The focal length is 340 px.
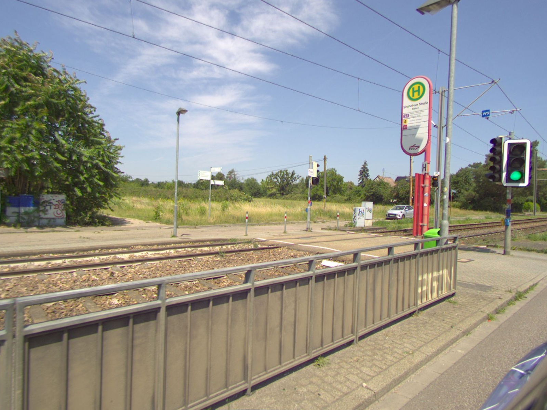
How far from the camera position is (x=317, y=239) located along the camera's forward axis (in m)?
13.6

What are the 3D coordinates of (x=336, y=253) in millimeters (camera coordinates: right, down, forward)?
(1834, 1375, 10161)

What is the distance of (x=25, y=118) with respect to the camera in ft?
44.3

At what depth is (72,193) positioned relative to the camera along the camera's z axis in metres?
16.8

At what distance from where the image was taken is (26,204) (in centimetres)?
1484

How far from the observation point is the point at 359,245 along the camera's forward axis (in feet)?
39.1

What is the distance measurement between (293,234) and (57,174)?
39.6ft

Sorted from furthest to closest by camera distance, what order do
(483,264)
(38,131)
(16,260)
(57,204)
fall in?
(57,204) > (38,131) > (483,264) > (16,260)

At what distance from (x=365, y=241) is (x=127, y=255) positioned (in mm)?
8589

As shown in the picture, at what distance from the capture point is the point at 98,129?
56.8ft

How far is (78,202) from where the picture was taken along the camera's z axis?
16.5 m

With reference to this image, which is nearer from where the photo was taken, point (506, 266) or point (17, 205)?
point (506, 266)

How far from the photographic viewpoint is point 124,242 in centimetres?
1047

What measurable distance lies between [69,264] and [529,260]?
40.2ft

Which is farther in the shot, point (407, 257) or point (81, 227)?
point (81, 227)

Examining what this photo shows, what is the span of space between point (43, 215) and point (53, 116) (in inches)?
201

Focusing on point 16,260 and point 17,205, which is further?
point 17,205

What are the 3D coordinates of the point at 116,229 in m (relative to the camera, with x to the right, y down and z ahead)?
(-7.74, 1.18, 16.27)

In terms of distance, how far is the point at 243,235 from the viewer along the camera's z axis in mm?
14043

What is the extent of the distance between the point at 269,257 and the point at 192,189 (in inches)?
1781

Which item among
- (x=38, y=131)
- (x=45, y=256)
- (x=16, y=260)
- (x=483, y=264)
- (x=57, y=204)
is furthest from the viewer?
(x=57, y=204)

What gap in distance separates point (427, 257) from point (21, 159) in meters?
15.6

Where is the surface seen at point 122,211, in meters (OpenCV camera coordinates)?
(-11.34, 0.46, 24.68)
